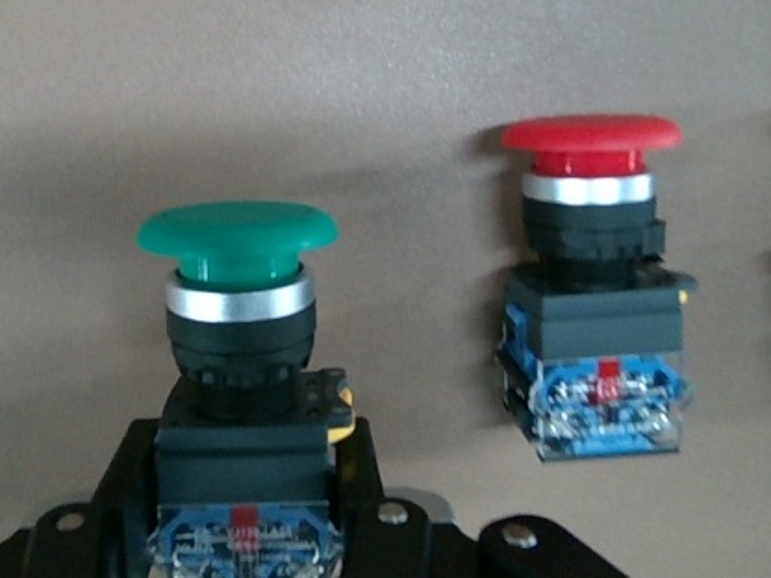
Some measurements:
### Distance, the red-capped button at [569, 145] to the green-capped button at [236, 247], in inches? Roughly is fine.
Just about 3 inches.

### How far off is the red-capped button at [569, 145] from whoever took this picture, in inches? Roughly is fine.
Around 6 inches.

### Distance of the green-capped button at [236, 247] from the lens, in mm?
128 millimetres or so.

